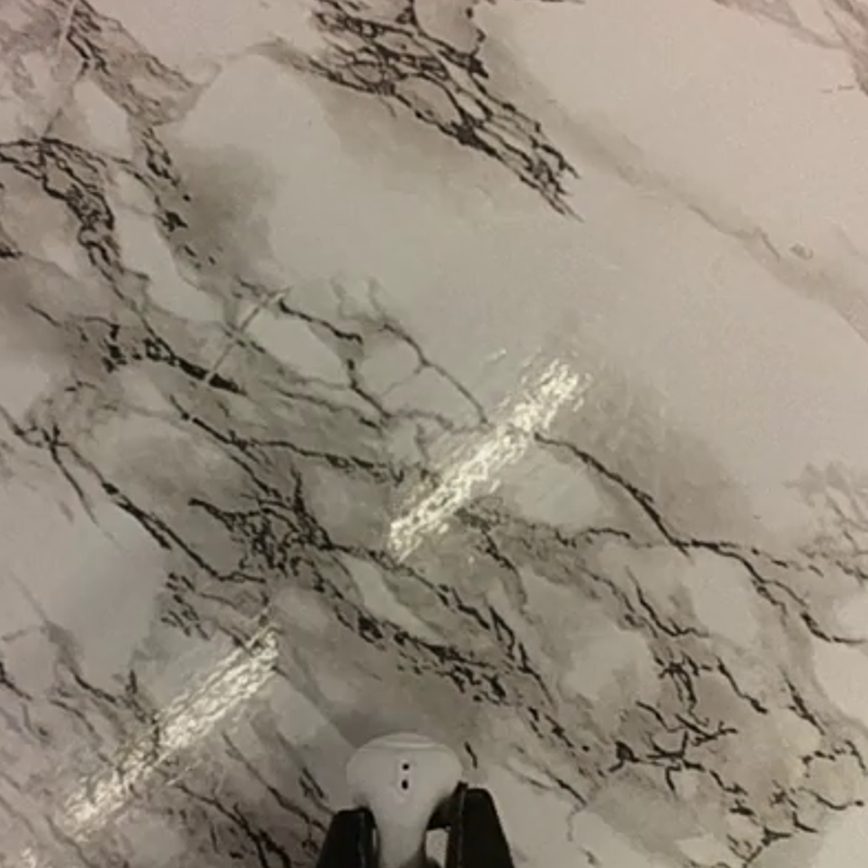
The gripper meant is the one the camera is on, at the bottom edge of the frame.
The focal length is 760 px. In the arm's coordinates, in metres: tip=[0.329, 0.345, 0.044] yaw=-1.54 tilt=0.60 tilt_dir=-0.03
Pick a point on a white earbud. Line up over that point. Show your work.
White earbud: pixel (405, 776)
Going straight down, the gripper lands at: (372, 841)
Offset right in the image ≈ 0.004 m
Offset up in the image ≈ 0.010 m
Image right, in the arm's axes = (cos(yaw), sin(yaw)) = (cos(-1.54), sin(-1.54)) = (0.031, -1.000)
Image up, in the arm's axes = (-sin(yaw), cos(yaw)) = (1.000, 0.031)
Move = offset right · image right + offset up · image up = 0.004 · (0.031, -1.000) + 0.010 · (1.000, 0.031) = (0.010, -0.004) m
New position = tip + move = (0.329, 0.345) + (0.010, -0.004) = (0.339, 0.341) m
Distance to move = √(0.010² + (-0.004)²) = 0.011 m
Lined up before the move (within 0.02 m)? 0.011 < 0.02, so yes
